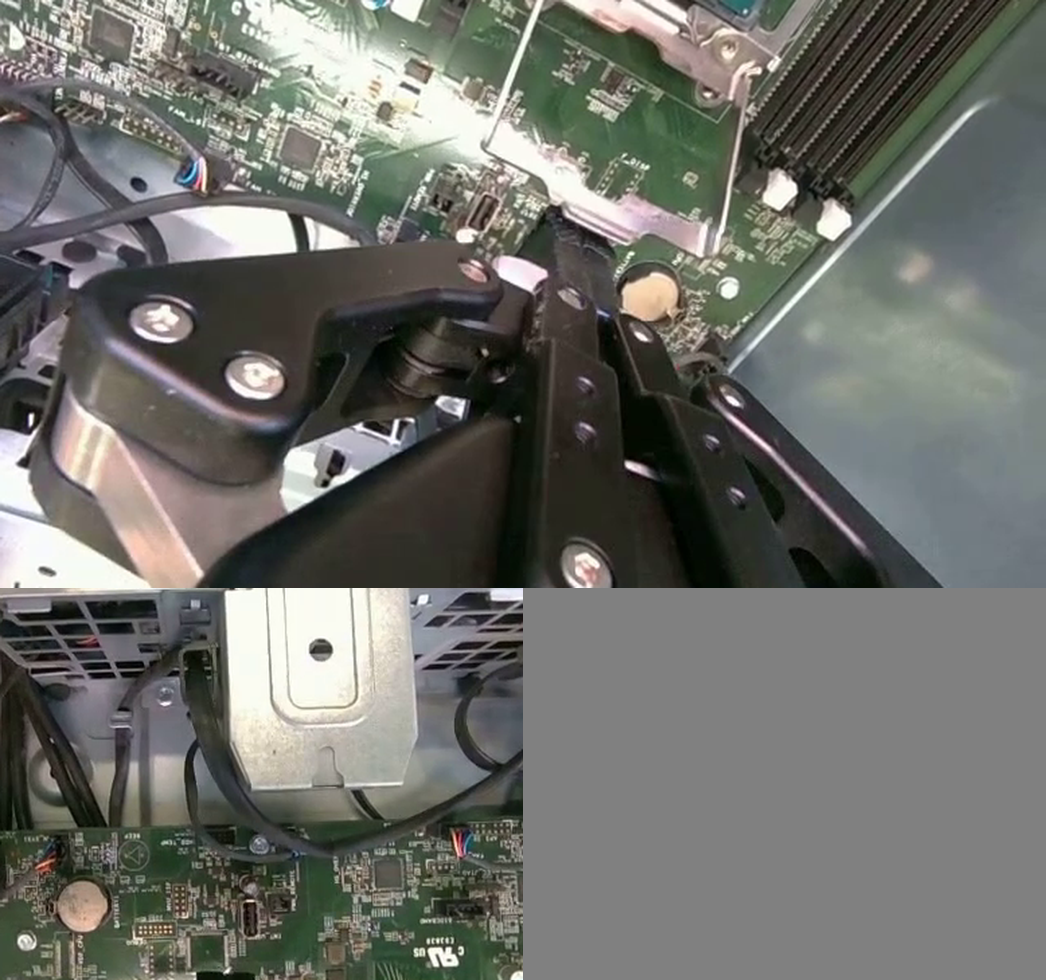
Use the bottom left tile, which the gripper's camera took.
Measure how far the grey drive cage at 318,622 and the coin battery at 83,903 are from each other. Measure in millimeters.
about 135mm
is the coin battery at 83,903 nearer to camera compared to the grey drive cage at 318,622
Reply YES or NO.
NO
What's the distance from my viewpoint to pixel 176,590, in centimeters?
about 14.0cm
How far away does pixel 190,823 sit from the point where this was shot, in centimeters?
about 22.6cm
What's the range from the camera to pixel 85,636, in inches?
about 6.6in
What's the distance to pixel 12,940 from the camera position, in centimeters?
about 20.2cm
